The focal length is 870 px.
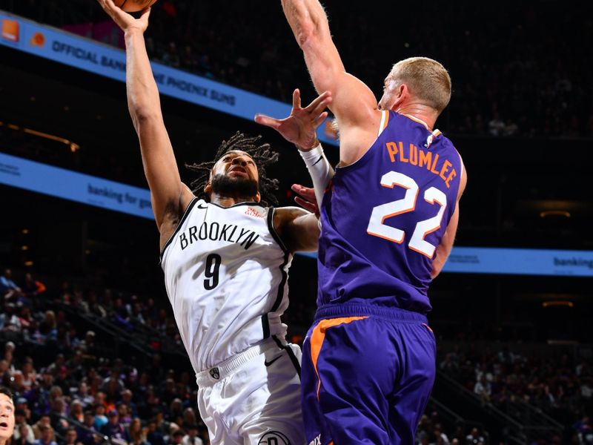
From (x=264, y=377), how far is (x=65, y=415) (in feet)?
29.0

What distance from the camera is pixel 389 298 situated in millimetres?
3176

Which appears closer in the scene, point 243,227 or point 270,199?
point 243,227

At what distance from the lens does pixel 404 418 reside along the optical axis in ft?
10.2

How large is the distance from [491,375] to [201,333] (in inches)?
786

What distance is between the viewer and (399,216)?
322cm

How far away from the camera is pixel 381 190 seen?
127 inches

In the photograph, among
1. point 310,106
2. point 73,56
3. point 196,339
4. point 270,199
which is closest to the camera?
point 310,106

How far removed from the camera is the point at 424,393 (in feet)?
10.5

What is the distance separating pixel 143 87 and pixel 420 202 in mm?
1509

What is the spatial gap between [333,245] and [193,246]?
0.81 m

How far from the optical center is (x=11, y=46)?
2067 centimetres

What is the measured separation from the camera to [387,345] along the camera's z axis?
3086 millimetres

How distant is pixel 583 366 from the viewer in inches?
952

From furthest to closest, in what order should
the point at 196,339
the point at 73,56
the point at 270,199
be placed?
the point at 73,56, the point at 270,199, the point at 196,339

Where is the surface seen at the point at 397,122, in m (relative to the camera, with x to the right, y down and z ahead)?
(0.39, -0.38, 3.34)

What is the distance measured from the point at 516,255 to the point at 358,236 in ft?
85.7

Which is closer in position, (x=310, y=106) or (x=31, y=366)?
(x=310, y=106)

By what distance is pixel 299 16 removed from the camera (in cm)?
347

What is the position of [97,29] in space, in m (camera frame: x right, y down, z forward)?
(-5.15, -4.99, 22.50)

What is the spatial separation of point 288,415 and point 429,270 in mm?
817

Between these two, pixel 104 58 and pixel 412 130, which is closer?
pixel 412 130

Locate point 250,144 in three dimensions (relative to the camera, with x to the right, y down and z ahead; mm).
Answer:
(-249, -417, 4680)
